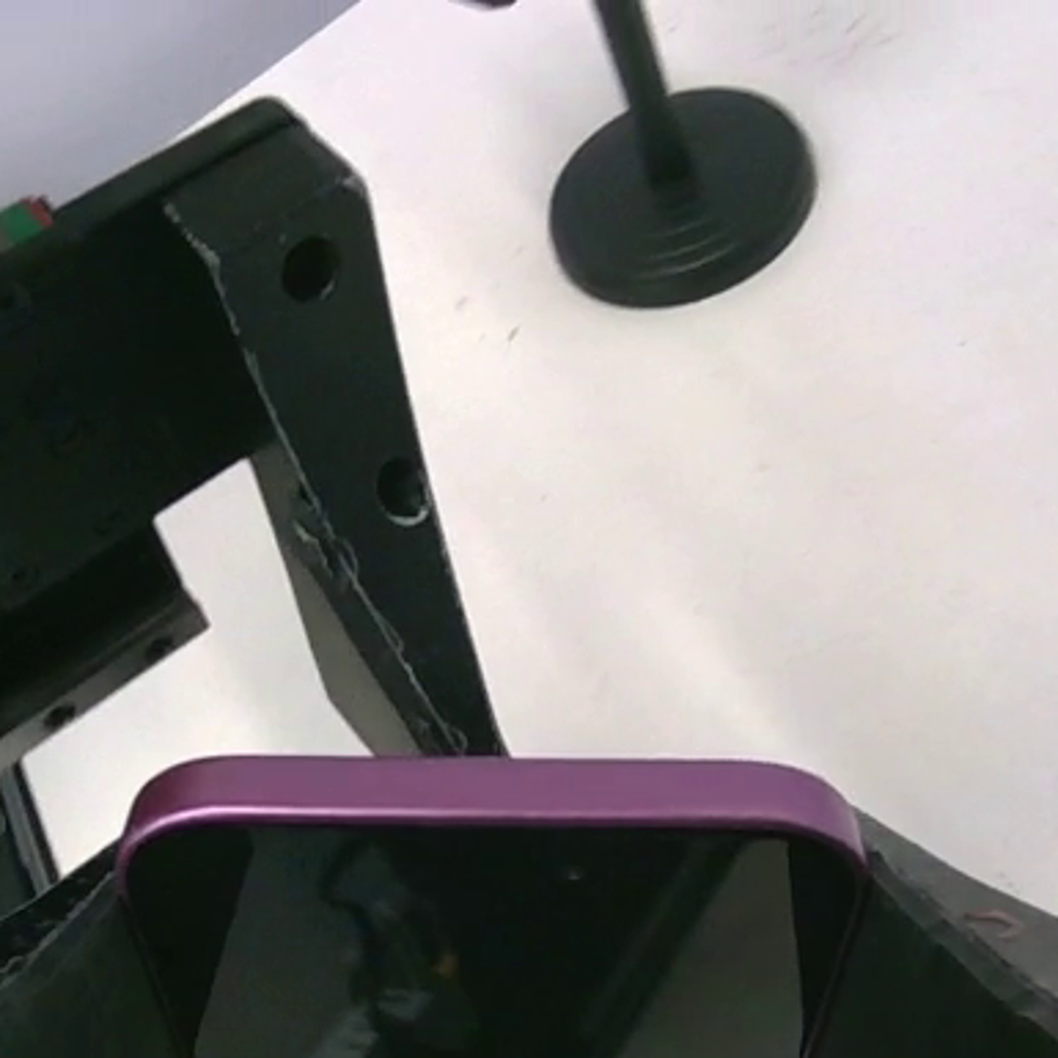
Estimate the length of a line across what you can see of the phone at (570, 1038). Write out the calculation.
Real size ≈ 6.3 cm
Edge pixels: (177, 1038), (812, 1038)
Size in pixels = 812 - 177 = 635 px
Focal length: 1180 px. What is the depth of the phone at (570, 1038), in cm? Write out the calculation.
Distance = focal length × real size / size in pixels = 1180 × 6.3 / 635 = 11.7 cm
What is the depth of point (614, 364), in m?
0.48
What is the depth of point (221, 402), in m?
0.15
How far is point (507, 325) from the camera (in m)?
0.51
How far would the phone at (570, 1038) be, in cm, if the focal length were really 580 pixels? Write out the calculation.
Distance = focal length × real size / size in pixels = 580 × 6.3 / 635 = 5.8 cm
